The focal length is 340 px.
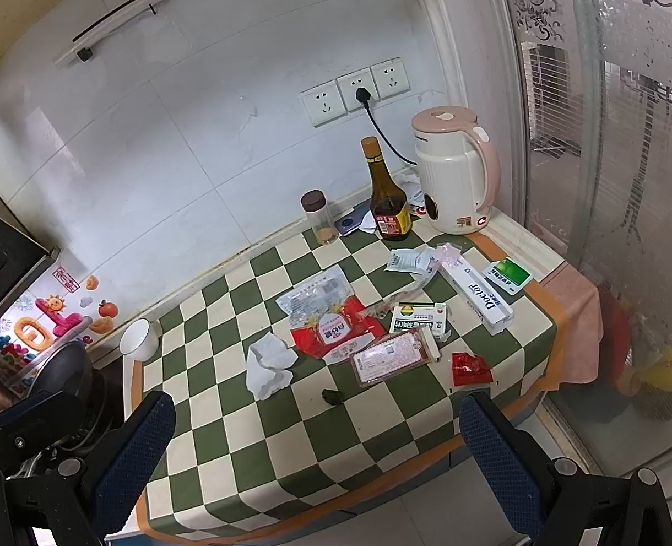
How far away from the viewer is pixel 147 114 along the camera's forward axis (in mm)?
574

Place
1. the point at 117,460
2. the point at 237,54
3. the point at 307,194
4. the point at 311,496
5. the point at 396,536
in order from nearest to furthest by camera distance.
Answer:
the point at 117,460 → the point at 311,496 → the point at 237,54 → the point at 307,194 → the point at 396,536

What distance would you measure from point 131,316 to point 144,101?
0.57 m

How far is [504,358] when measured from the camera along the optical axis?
469 millimetres

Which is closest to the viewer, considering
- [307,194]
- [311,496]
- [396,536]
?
[311,496]

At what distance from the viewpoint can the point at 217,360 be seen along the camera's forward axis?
0.68 meters

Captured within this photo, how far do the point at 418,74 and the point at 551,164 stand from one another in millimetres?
388

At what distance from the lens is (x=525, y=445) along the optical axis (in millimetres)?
74

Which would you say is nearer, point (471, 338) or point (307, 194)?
point (471, 338)

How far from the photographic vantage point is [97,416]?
1.981ft

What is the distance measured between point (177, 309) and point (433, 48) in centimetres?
95.3

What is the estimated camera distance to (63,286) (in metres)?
0.68

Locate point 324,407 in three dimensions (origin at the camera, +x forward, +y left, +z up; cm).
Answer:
(53.3, 1.7, -22.3)

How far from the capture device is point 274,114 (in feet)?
2.25

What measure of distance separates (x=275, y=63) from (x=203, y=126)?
0.20m

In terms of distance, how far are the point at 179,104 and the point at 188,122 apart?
4.5 cm

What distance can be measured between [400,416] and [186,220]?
0.62 metres

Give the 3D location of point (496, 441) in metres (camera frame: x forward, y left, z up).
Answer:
(0.081, -0.047, -0.047)

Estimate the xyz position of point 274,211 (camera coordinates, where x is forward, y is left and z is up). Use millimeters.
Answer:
(820, 149, 153)

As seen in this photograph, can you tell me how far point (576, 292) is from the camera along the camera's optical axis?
493 mm

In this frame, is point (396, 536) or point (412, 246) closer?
point (412, 246)

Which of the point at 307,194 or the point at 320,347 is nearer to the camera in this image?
the point at 320,347

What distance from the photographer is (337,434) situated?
1.625 ft
